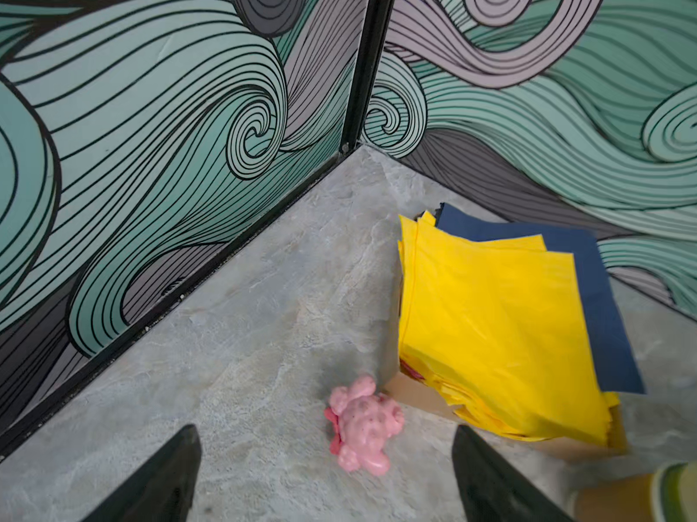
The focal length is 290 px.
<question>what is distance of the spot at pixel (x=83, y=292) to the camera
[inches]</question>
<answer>10.0 inches</answer>
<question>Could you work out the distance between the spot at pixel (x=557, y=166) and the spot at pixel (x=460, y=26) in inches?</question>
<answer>9.7 inches</answer>
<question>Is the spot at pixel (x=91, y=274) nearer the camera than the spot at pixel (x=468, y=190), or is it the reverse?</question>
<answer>the spot at pixel (x=91, y=274)</answer>
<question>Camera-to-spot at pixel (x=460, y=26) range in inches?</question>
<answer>17.4 inches</answer>
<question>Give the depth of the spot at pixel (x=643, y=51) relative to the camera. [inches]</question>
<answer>15.0 inches</answer>
